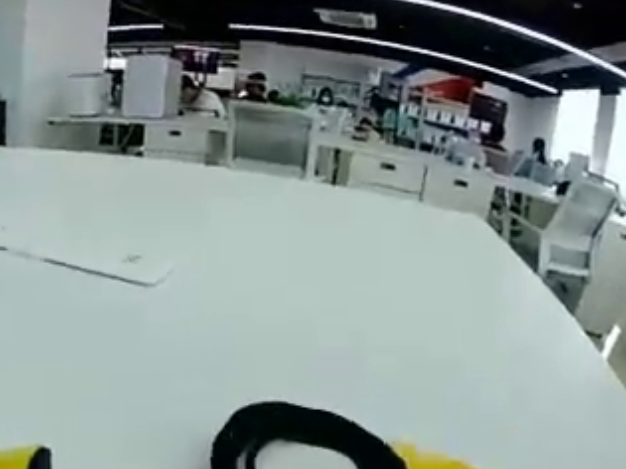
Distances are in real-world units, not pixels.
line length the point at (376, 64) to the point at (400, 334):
6.0 meters
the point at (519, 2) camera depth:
3.7 meters
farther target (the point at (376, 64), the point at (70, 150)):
the point at (376, 64)
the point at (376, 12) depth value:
5.3 meters
